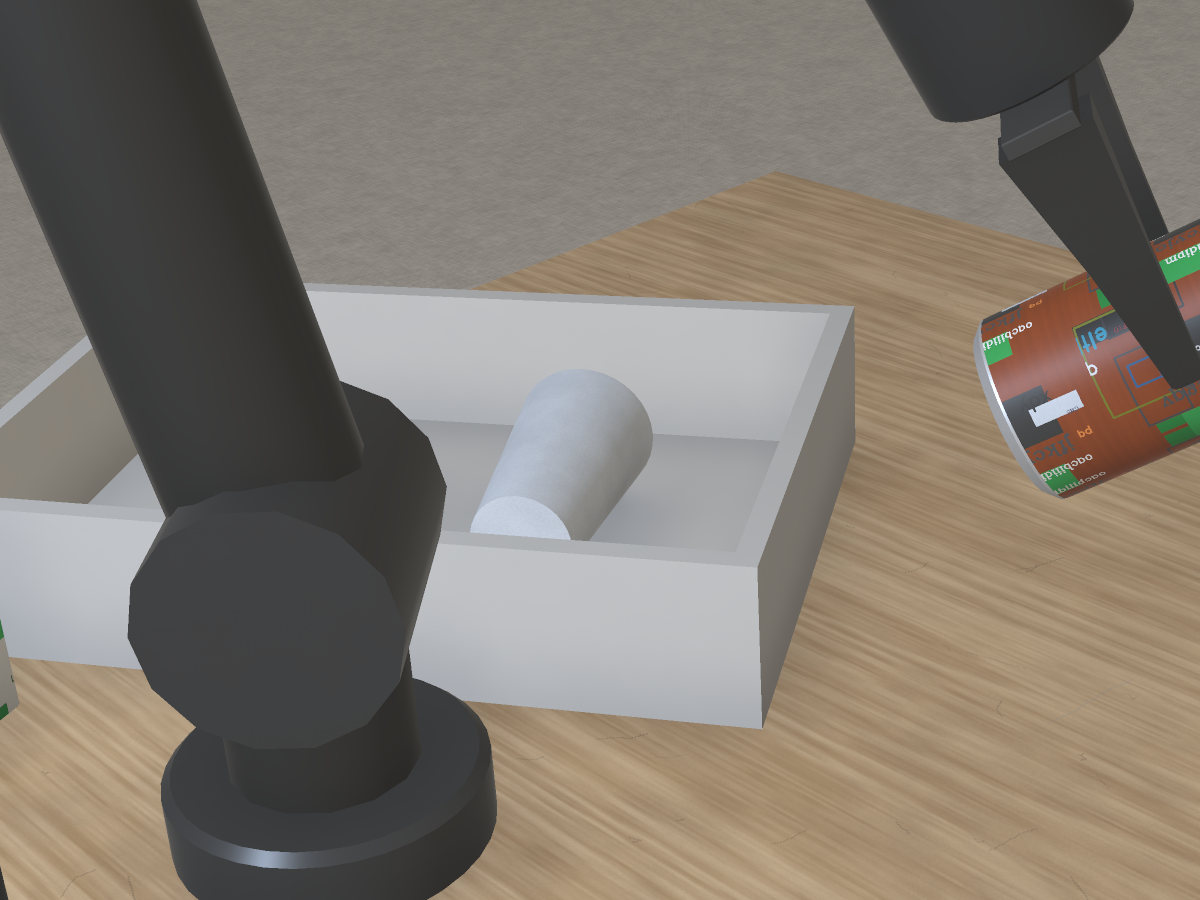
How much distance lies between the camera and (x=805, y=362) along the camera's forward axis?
1012 millimetres

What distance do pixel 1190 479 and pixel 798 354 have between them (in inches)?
7.83

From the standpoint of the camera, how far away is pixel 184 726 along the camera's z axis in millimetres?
841

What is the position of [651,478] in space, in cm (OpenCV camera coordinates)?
(2.6, 1.4, 100.7)

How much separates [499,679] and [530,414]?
0.511 feet

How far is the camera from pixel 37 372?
135.24 inches

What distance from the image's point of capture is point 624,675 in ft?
2.69

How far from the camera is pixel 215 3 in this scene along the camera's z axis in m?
5.69

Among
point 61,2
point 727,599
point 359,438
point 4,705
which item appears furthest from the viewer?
point 4,705

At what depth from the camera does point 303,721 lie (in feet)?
2.25

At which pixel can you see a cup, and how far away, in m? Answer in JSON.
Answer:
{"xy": [567, 458], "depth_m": 0.907}

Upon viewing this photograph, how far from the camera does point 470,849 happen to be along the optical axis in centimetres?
73.8

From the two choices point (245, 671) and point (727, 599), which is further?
point (727, 599)

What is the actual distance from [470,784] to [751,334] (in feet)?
1.15

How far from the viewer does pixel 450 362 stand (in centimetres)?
106.4

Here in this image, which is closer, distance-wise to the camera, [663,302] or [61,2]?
[61,2]

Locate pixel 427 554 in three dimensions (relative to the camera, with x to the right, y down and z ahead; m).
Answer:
(-0.061, 0.037, 0.712)

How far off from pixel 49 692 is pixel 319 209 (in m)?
3.29
